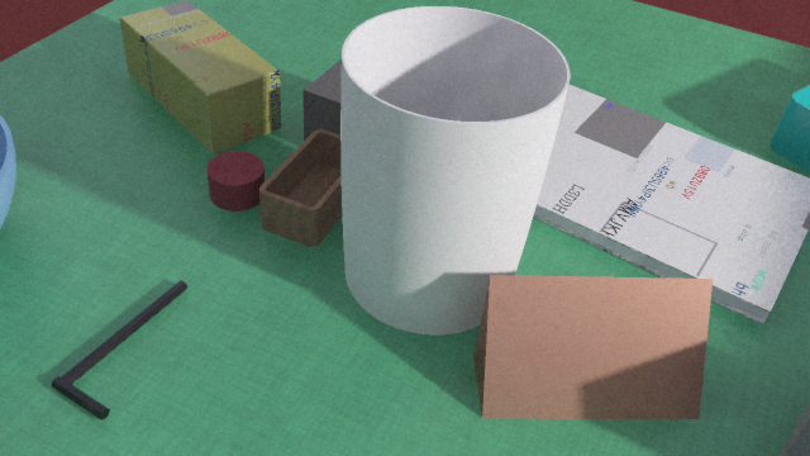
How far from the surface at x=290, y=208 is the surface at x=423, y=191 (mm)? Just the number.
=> 112
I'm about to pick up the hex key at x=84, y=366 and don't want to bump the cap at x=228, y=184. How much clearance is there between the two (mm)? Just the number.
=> 60
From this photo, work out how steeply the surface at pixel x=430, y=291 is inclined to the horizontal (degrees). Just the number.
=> 87
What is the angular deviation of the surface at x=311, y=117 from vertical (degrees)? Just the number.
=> 0
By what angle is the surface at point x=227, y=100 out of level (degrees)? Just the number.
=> 90
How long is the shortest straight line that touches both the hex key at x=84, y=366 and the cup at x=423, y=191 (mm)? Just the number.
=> 78
